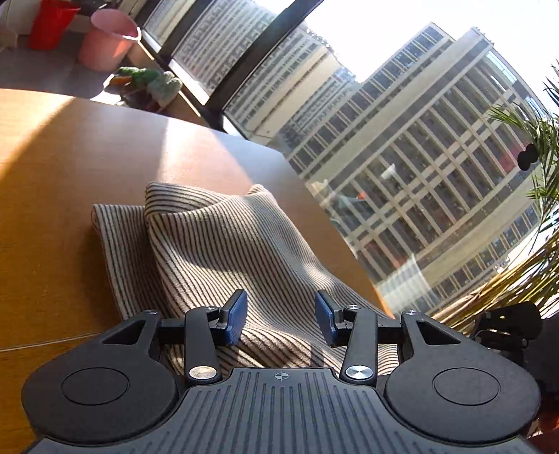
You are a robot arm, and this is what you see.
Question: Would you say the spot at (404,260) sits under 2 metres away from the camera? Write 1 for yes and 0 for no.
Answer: 1

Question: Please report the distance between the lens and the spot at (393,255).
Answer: About 107 centimetres.

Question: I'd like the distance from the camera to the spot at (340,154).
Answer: About 109 centimetres.

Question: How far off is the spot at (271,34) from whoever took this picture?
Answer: About 102 centimetres.

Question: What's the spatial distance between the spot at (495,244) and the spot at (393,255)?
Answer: About 47 centimetres.

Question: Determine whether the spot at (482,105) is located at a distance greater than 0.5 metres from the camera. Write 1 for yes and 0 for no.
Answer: 1

